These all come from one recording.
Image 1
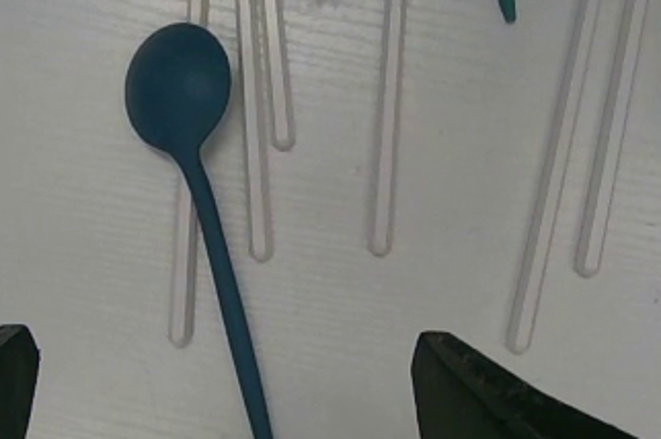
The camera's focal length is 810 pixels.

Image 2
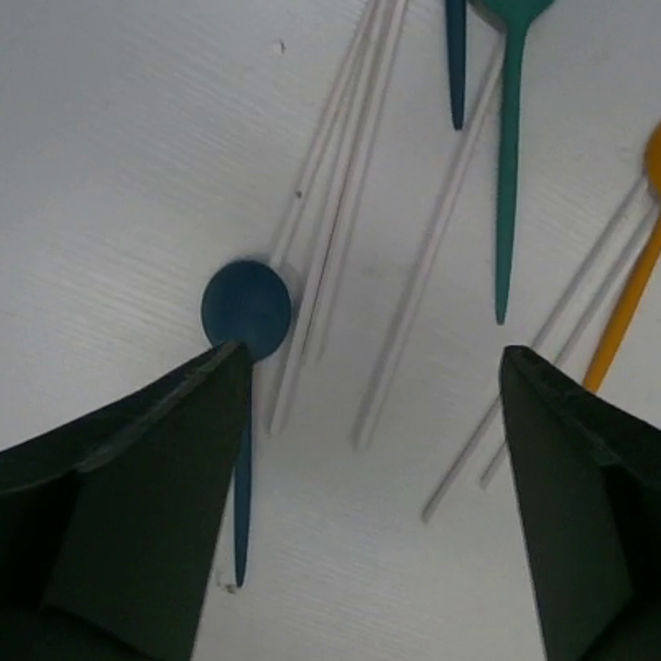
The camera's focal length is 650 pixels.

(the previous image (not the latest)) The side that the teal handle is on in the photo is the left.
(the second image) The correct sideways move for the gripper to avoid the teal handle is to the left.
